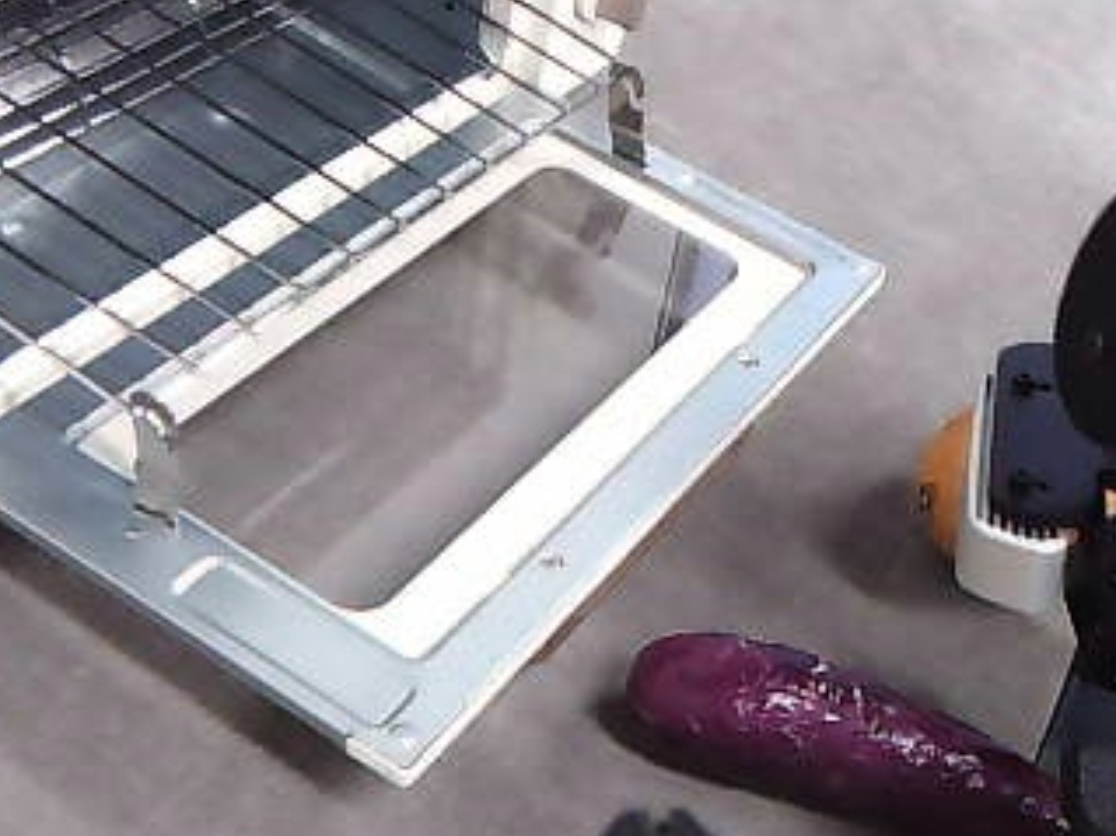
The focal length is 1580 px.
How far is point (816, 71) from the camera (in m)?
0.760
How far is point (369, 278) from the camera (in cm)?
52.9
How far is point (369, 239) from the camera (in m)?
0.540
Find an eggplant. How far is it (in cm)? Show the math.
Position in the image: (771, 718)
Edges: (830, 812), (870, 681)
Apparent size = sqrt((870 - 830)^2 + (812 - 681)^2) = 137 px
Actual size: about 4.0 cm
Depth = focal length * actual size / apparent size = 1580 * 4.0 / 137 = 46.1 cm
